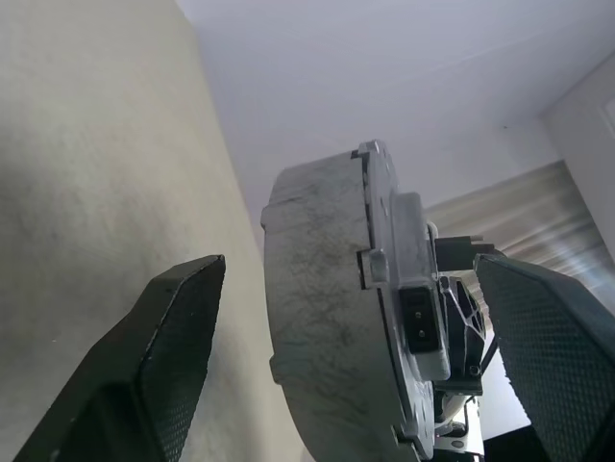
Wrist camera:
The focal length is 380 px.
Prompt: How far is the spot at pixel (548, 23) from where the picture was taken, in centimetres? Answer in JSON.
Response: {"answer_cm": 93.0}

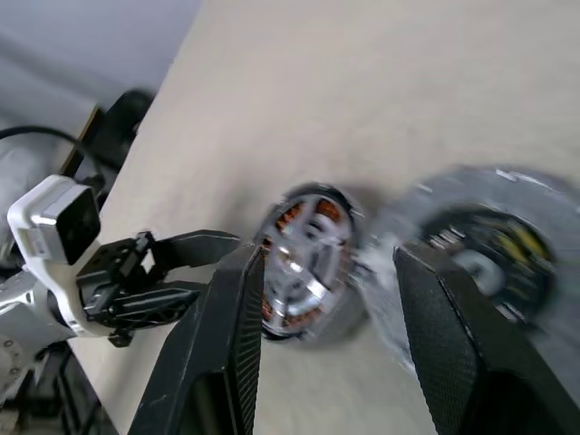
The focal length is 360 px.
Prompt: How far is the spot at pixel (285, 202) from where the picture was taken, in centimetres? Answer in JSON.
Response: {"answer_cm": 21.3}

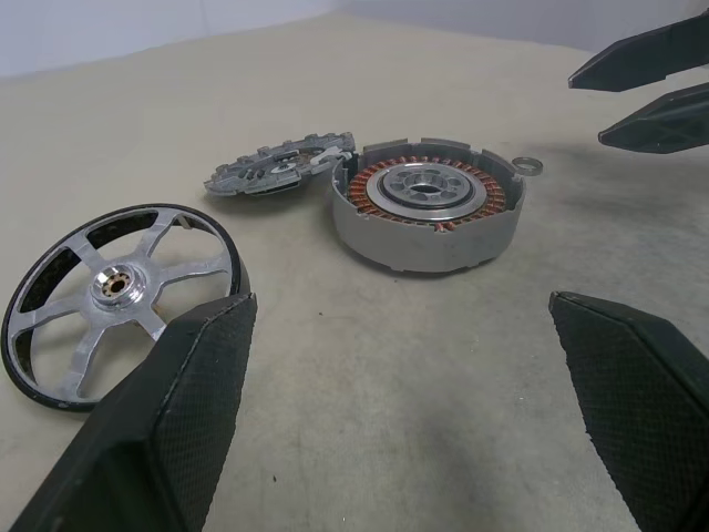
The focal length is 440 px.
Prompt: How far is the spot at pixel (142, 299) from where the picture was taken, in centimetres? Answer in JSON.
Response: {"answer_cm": 13.4}

